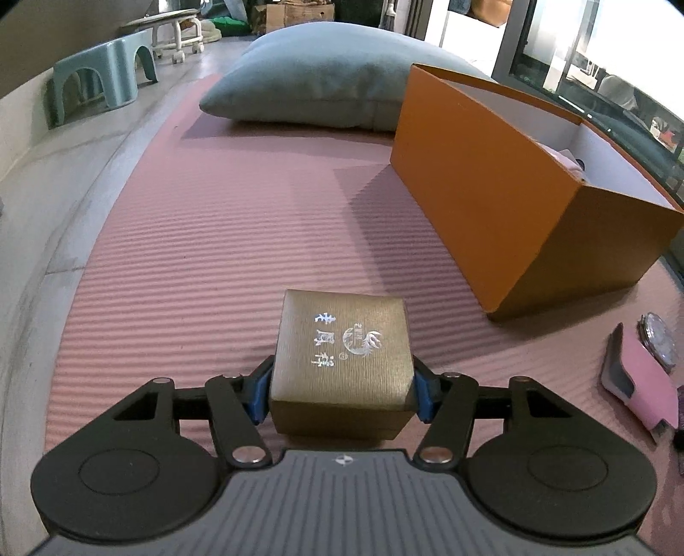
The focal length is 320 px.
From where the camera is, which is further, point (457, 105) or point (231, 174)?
point (231, 174)

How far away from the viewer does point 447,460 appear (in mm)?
57

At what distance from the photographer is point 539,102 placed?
0.287 m

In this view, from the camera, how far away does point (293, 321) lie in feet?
0.405

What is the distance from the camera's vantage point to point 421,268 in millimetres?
229

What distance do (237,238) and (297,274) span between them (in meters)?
0.058

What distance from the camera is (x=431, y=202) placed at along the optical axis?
25.6 centimetres

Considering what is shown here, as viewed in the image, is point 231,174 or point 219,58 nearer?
point 231,174

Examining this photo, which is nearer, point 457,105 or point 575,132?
point 457,105

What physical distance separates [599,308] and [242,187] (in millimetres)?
359

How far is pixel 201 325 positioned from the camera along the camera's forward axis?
17.8 centimetres

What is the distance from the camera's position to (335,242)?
0.774ft

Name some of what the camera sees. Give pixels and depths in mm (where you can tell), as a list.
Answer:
- small gold gift box (342, 348): 117 mm
- pink wallet (642, 384)
- grey-blue pillow (333, 77): 301 mm
- open orange container (504, 205): 174 mm
- teal stool (101, 74)

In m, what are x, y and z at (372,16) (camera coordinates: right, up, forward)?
(0.118, 1.189, 1.021)

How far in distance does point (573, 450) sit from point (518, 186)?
152 millimetres

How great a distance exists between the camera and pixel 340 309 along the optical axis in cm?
12.9

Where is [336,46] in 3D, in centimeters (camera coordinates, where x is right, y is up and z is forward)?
(-1.2, 29.0, 30.6)

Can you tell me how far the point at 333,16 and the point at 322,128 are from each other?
3.821 ft
